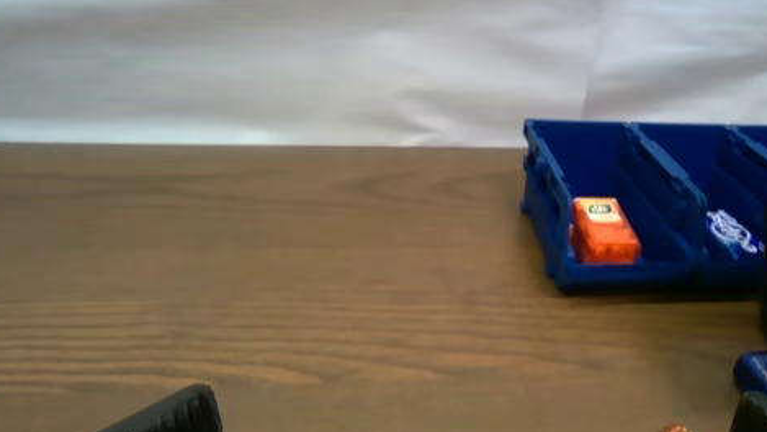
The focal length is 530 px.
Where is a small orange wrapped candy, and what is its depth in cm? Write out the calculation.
Position in the image: (602, 233)
Edge pixels: (569, 230), (633, 230)
Apparent span = 633 - 569 = 64 px
Actual span ≈ 4.7 cm
Distance from the camera = focal length × actual span / apparent span = 530 × 4.7 / 64 = 38.9 cm
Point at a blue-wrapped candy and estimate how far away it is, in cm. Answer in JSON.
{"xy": [731, 233], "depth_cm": 43.6}
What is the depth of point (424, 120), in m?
0.61
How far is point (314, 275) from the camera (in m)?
0.41
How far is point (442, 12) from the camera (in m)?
0.54
